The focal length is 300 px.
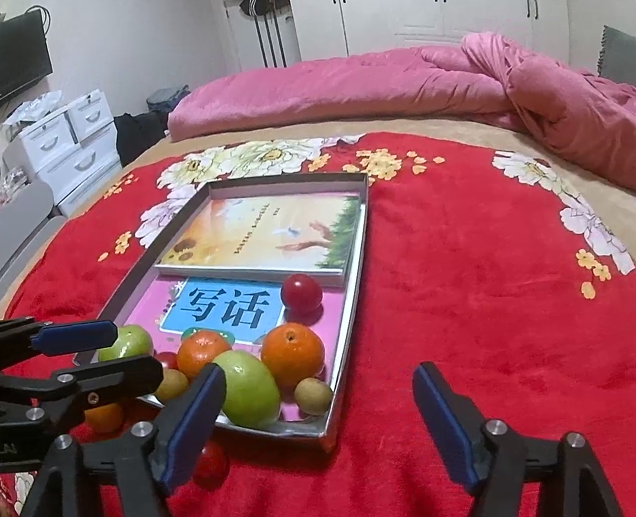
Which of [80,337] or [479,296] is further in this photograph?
[479,296]

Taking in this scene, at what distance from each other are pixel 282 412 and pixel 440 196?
0.285 metres

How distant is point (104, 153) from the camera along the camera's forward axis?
4.030 feet

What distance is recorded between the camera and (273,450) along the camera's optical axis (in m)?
0.158

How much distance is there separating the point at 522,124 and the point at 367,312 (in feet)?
2.116

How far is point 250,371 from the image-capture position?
0.157 metres

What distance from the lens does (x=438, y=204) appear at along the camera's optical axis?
318 millimetres

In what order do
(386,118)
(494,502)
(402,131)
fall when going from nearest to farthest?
1. (494,502)
2. (402,131)
3. (386,118)

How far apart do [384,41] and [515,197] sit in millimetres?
2447

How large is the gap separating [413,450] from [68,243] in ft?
1.886

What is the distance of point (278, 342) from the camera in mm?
176

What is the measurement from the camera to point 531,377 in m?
0.159

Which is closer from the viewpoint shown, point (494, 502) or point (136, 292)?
point (494, 502)

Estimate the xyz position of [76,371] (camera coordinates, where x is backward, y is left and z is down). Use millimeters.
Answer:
(-86, 98, 42)

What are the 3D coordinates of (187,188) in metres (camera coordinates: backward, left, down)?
(-0.451, 0.212, -0.117)

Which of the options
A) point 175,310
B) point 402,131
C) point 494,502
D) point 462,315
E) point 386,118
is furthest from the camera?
point 386,118

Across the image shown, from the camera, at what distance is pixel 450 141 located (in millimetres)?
446

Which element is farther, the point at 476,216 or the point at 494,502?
the point at 476,216

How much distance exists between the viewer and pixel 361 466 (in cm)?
14.1

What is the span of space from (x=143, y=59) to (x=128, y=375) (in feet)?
8.750

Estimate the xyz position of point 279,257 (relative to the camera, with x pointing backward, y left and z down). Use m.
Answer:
(-0.279, 0.036, -0.002)

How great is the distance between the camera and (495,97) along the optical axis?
552 mm

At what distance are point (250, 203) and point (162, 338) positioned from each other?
20.3cm
